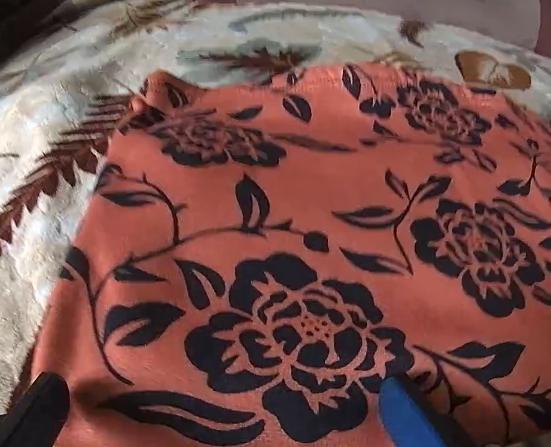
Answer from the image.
| d(the surface at column 209, row 115, the surface at column 287, row 360) | 7 inches |
| estimated 3D distance, the surface at column 527, row 380 to the surface at column 122, row 428 | 6 inches |
| the surface at column 122, row 428 distance from lens | 4 inches |
| the surface at column 527, row 380 distance from lens | 4 inches |
| the surface at column 287, row 360 depth | 4 inches |
| distance camera to the surface at column 77, row 409 | 4 inches |
| true distance the surface at column 167, row 247 to the surface at column 272, row 157 | 3 inches |
